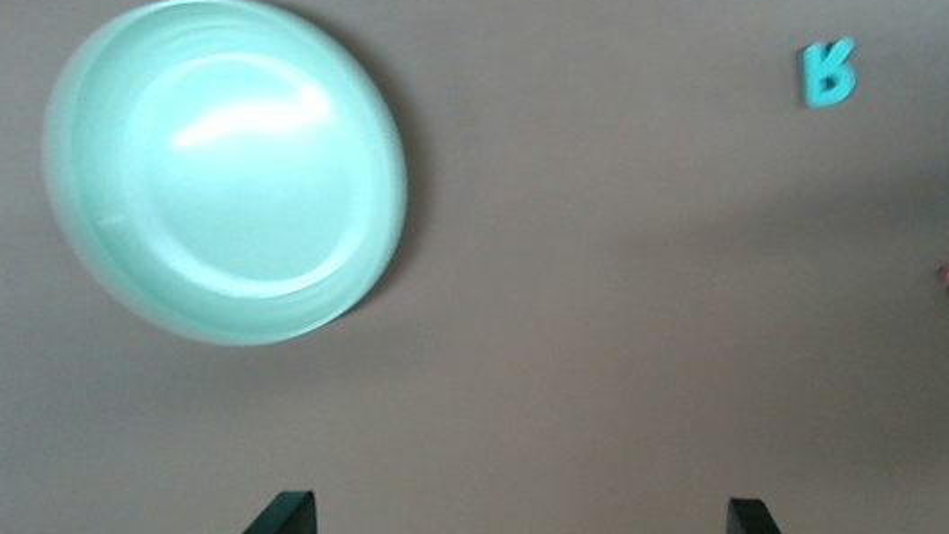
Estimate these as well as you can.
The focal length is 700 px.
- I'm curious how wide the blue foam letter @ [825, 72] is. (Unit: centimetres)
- about 3.0 cm
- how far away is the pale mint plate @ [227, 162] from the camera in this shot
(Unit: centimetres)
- about 41.5 cm
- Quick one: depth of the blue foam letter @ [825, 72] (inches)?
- about 15.7 in
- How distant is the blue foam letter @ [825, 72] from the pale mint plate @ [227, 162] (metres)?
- about 0.356 m
